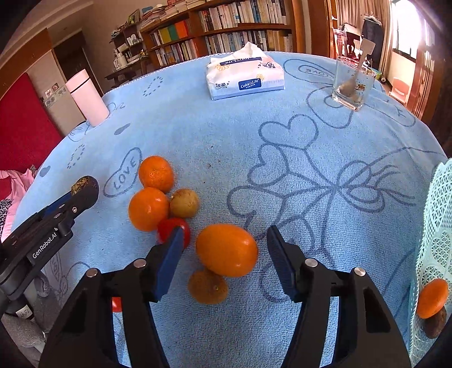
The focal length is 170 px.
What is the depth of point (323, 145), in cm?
16.6
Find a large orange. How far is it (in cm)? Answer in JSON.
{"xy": [226, 250], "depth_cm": 10.0}
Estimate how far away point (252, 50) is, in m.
0.23
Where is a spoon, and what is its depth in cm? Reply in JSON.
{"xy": [352, 85], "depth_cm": 17.7}
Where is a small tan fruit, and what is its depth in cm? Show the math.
Location: (184, 203)
Opposite edges: (169, 203), (199, 204)
Apparent size = √((199 - 169)² + (204 - 203)²) = 30 px
Real size ≈ 2.5 cm
Depth = focal length · real size / apparent size = 170 · 2.5 / 30 = 14.2 cm
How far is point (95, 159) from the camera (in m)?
0.24
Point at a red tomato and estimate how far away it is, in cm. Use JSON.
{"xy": [172, 231], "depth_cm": 10.4}
